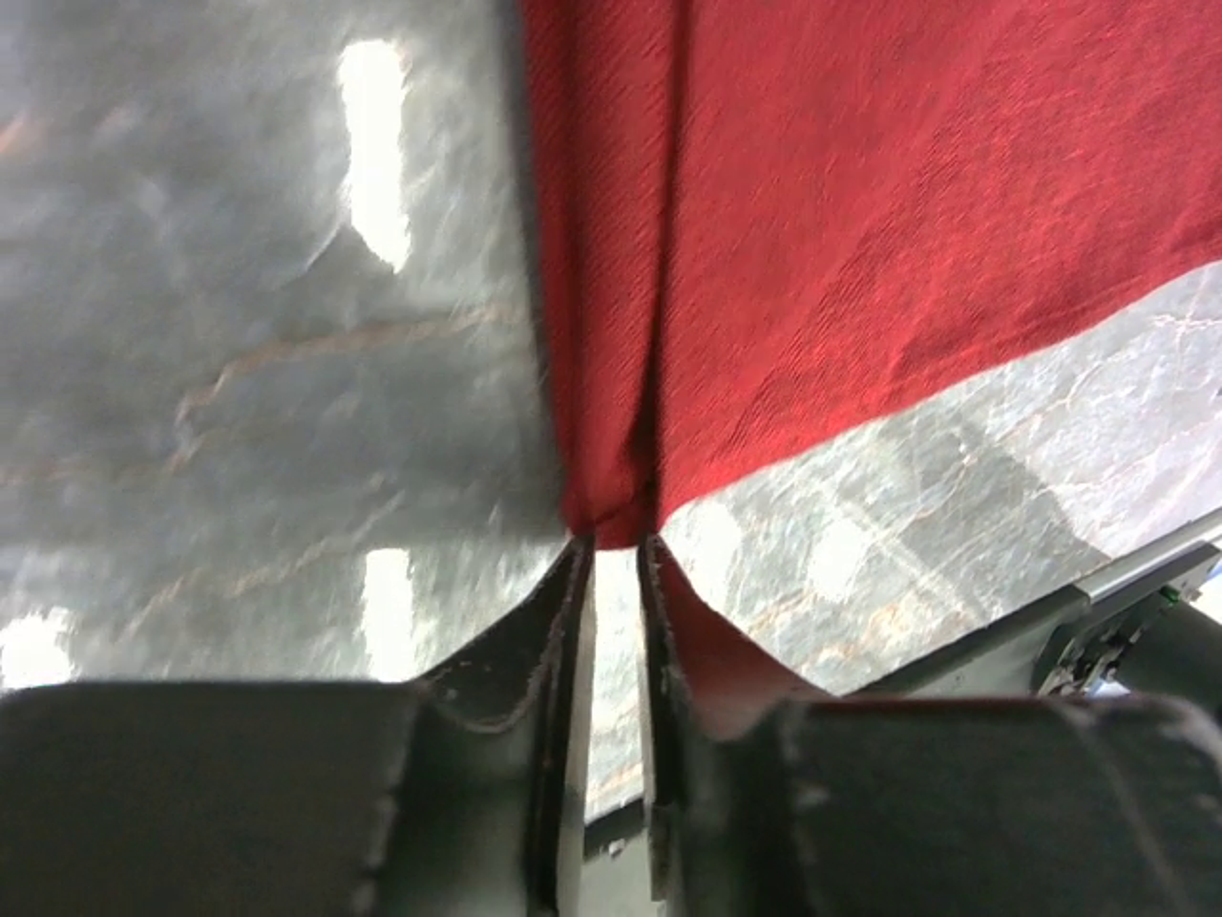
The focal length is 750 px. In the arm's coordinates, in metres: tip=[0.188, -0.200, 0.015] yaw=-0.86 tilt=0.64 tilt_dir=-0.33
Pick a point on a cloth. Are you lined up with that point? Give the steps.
Cloth: pixel (821, 209)
Where the gripper would land if lowered straight down: (605, 547)
Gap right in the image ≈ 0.047 m
Gap up in the image ≈ 0.061 m
Image right, in the arm's axes = (cos(yaw), sin(yaw)) = (cos(-0.86), sin(-0.86)) = (0.652, -0.758)
Image up, in the arm's axes = (-sin(yaw), cos(yaw)) = (0.758, 0.652)
Move = gap right × image right + gap up × image up = 0.047 × (0.652, -0.758) + 0.061 × (0.758, 0.652) = (0.077, 0.004) m
New position = tip + move = (0.188, -0.200) + (0.077, 0.004) = (0.265, -0.196) m
Distance to move = √(0.077² + 0.004²) = 0.077 m
Lined up (within 0.02 m)? 0.077 ≥ 0.02, so no
